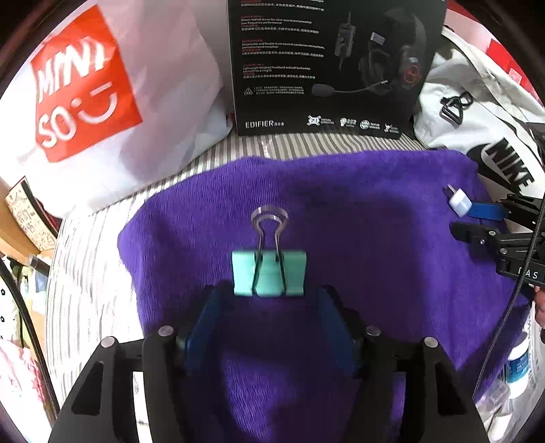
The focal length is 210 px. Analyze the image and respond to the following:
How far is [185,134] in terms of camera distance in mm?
149

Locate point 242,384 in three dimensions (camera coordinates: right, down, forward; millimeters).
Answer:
(-16, 85, 98)

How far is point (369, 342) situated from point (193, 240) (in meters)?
0.112

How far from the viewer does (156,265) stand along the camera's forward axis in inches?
4.08

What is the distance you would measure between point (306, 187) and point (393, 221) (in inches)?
3.13

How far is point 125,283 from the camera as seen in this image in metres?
0.130

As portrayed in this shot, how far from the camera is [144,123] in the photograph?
10.1 centimetres

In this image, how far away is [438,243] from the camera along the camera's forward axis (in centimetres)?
14.0

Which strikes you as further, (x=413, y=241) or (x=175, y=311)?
(x=413, y=241)

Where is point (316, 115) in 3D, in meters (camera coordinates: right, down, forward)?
(0.049, -0.126, 0.188)

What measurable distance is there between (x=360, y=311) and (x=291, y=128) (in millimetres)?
185

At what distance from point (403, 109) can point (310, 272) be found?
223 mm

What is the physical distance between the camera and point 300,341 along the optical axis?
0.364ft

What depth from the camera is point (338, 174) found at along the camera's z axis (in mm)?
141

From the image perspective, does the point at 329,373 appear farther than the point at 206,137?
No

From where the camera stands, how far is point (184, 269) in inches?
4.67

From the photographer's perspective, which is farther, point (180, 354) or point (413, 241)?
point (413, 241)

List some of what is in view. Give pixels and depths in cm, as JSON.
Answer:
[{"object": "mint-green binder clip", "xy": [269, 273], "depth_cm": 11.5}, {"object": "fuzzy purple cloth", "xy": [358, 211], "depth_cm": 15.2}]
